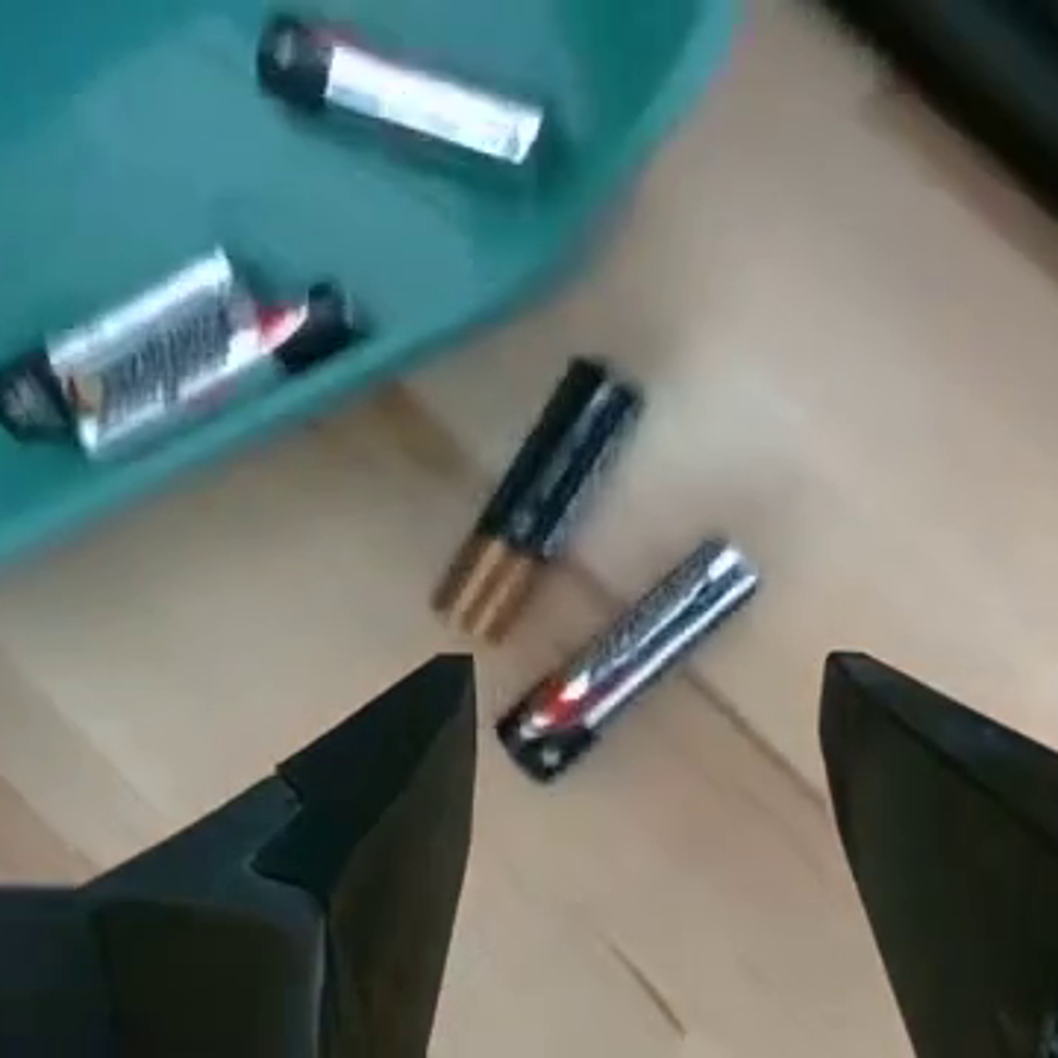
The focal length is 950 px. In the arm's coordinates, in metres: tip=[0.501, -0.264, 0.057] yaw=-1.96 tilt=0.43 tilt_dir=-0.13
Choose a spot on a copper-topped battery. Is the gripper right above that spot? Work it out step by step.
Copper-topped battery: pixel (527, 518)
Spot straight below the gripper: (654, 664)
Offset right in the picture: about -0.020 m
Offset up in the picture: about 0.023 m
Picture right, in the arm's axes = (cos(yaw), sin(yaw)) = (cos(-1.96), sin(-1.96)) = (-0.379, -0.925)
Picture up, in the arm's axes = (-sin(yaw), cos(yaw)) = (0.925, -0.379)
Move = offset right * picture right + offset up * picture up = -0.020 * (-0.379, -0.925) + 0.023 * (0.925, -0.379) = (0.029, 0.010) m
Goal = tip + move = (0.501, -0.264) + (0.029, 0.010) = (0.530, -0.254) m
Distance to move = sqrt(0.029^2 + 0.010^2) = 0.031 m
Lined up (within 0.02 m)? 0.031 >= 0.02, so no
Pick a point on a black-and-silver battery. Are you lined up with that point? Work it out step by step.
Black-and-silver battery: pixel (586, 692)
Spot straight below the gripper: (654, 664)
Offset right in the picture: about -0.011 m
Offset up in the picture: about -0.005 m
Picture right, in the arm's axes = (cos(yaw), sin(yaw)) = (cos(-1.96), sin(-1.96)) = (-0.379, -0.925)
Picture up, in the arm's axes = (-sin(yaw), cos(yaw)) = (0.925, -0.379)
Move = offset right * picture right + offset up * picture up = -0.011 * (-0.379, -0.925) + (-0.005) * (0.925, -0.379) = (0.000, 0.012) m
Goal = tip + move = (0.501, -0.264) + (0.000, 0.012) = (0.501, -0.252) m
Distance to move = sqrt(0.000^2 + 0.012^2) = 0.012 m
Lined up (within 0.02 m)? 0.012 < 0.02, so yes
